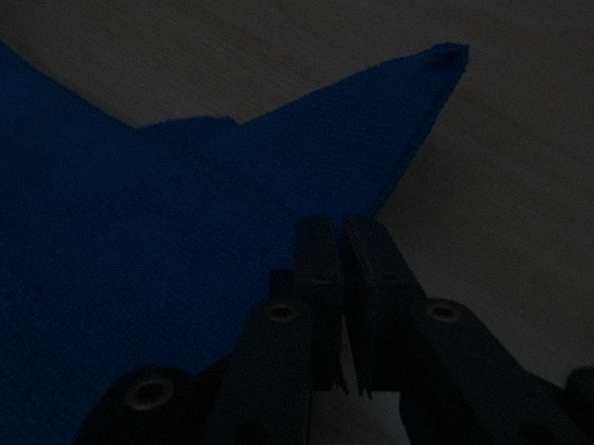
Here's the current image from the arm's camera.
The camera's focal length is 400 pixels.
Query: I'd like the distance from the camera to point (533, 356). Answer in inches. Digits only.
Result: 4.7
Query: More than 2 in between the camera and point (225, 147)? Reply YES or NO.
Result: YES
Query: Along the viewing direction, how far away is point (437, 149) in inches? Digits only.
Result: 6.1
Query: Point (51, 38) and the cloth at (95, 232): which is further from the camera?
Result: point (51, 38)
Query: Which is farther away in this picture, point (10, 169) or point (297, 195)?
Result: point (10, 169)
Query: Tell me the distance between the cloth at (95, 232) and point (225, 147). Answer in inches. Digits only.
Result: 1.9
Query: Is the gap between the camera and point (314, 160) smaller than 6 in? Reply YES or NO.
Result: YES
